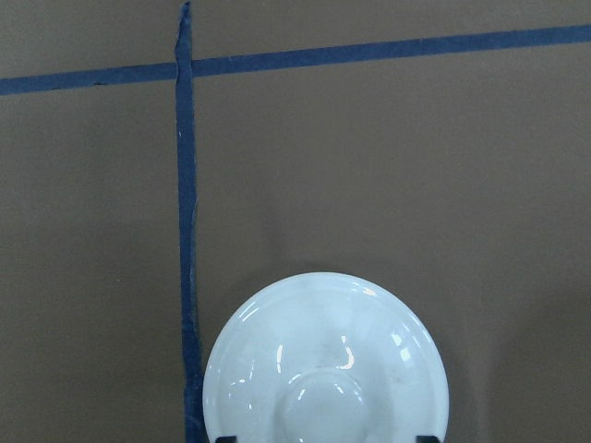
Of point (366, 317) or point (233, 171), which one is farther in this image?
point (233, 171)

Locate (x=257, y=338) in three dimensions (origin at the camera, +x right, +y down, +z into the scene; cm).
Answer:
(-1.8, 5.5, 20.5)

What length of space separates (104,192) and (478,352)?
0.204 meters

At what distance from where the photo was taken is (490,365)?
0.203m

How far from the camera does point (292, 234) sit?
217 mm

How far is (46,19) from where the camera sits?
0.241m

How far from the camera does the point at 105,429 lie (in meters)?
0.208

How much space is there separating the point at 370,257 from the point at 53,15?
0.732 ft

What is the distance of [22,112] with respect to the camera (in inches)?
9.20

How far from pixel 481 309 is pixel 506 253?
3.1 cm

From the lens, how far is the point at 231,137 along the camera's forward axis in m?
0.226

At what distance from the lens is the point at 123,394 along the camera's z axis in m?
0.210

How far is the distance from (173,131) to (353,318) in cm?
13.4

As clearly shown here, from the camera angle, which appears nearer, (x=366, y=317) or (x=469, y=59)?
(x=366, y=317)

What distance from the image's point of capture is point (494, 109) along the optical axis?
222mm

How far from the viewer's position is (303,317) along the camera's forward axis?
0.671 feet

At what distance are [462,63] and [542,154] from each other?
6.3cm

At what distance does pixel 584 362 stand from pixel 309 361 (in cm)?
13.0

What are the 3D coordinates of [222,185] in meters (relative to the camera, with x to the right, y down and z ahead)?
(-0.038, -0.019, 0.223)

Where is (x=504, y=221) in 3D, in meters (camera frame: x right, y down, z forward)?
(0.104, -0.001, 0.213)
